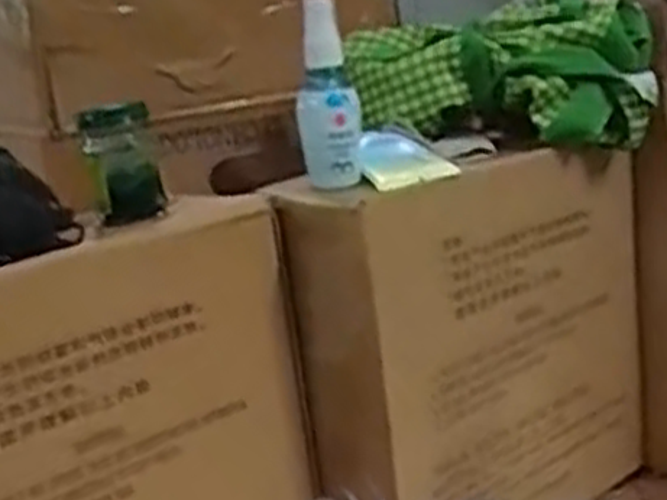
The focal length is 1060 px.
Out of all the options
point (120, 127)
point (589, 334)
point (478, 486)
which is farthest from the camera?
point (589, 334)

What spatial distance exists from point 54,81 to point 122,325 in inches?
11.30

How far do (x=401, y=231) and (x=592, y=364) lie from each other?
0.762 feet

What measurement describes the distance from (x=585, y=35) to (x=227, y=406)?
0.35 m

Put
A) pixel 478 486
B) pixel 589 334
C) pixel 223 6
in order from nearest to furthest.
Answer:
pixel 478 486 < pixel 589 334 < pixel 223 6

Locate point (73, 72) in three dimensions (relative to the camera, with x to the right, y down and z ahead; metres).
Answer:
(-0.192, -0.131, 0.792)

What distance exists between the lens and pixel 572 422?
2.513 feet

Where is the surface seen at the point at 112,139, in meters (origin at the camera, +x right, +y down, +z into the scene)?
(-0.128, -0.064, 0.620)

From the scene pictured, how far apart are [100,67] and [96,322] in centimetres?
30.3

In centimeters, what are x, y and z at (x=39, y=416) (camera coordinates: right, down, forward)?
(-15.2, 8.7, 55.9)

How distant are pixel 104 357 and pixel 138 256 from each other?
2.29 inches

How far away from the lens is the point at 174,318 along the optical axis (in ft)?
1.97

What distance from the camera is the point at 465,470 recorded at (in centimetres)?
69.1

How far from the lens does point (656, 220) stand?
79.1cm

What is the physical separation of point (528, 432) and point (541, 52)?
0.26 m

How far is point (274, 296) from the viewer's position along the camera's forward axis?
64.0 centimetres

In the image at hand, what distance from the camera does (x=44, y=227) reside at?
1.938 feet

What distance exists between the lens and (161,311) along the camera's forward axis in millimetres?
595

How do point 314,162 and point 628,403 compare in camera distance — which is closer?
point 314,162

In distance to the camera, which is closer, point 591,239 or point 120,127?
point 120,127

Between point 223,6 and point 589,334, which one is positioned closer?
point 589,334

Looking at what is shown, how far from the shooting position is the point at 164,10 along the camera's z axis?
33.48 inches

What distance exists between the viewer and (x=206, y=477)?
631 millimetres
